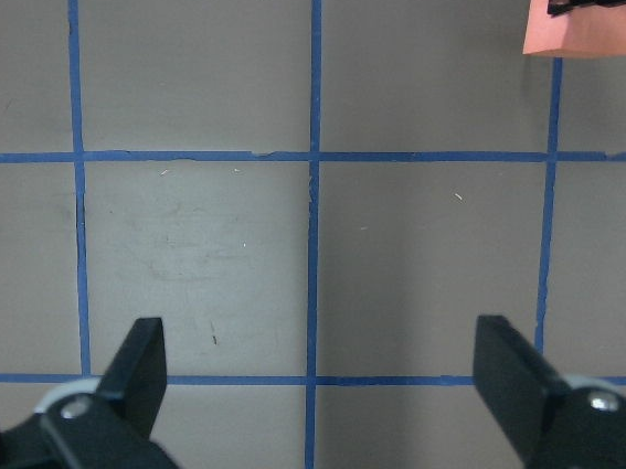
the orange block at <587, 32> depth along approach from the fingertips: 11.4 in
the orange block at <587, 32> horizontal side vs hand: Right
